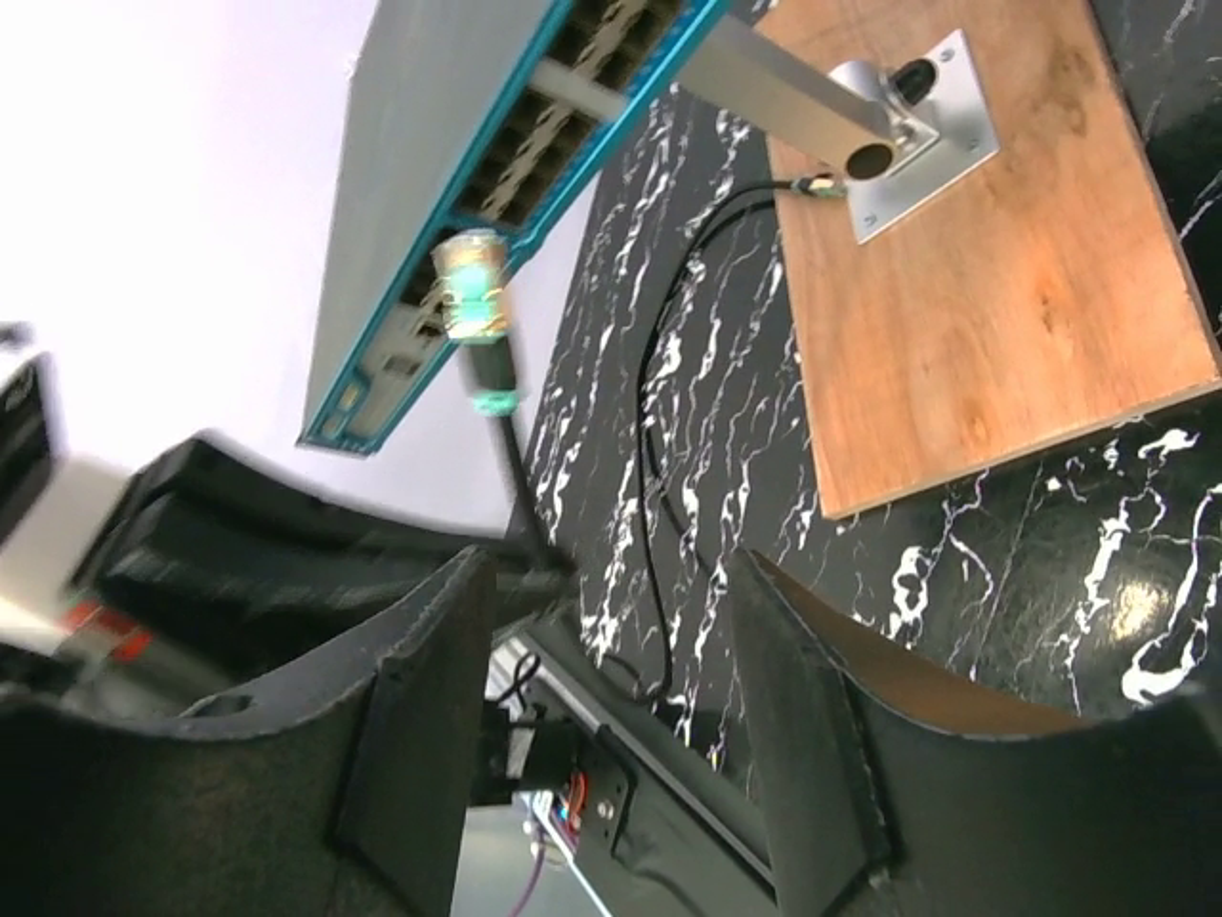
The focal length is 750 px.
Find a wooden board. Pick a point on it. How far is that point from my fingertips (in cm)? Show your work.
Where the fingertips would meet: at (609, 564), depth ≈ 14.9 cm
Wooden board: at (1024, 316), depth ≈ 39.4 cm
Forward = object depth - fingertip depth = 39.4 - 14.9 = 24.5 cm
Right of the fingertips ≈ 21.7 cm
Down from the fingertips ≈ -9.9 cm
Total distance = √(forward² + right² + down²) = √(24.5² + 21.7² + (-9.9)²) = 34.2 cm
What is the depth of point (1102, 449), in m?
0.36
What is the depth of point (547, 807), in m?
0.72
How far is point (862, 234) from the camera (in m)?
0.49
